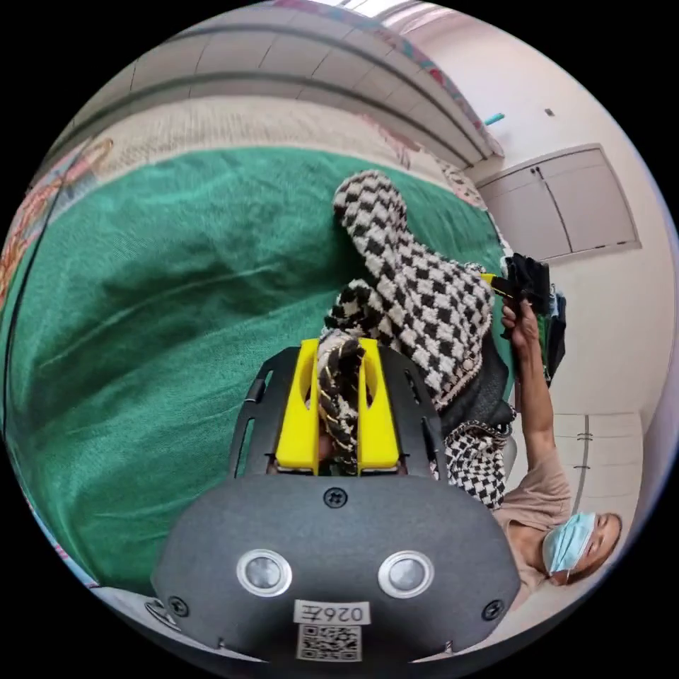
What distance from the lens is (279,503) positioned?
1.73 inches

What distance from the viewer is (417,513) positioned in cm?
4.2

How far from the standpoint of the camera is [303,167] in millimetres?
152

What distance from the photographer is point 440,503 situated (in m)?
0.043

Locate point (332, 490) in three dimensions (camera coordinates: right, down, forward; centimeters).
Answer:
(-0.3, 4.2, 4.9)

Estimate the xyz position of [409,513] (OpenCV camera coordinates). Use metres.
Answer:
(0.018, 0.046, 0.042)

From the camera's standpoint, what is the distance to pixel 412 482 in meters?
0.050

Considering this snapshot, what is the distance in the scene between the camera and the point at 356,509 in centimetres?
4.4

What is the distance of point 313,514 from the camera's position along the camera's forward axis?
42mm

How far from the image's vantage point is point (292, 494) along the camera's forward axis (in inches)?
1.84

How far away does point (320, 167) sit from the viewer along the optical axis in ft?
0.516
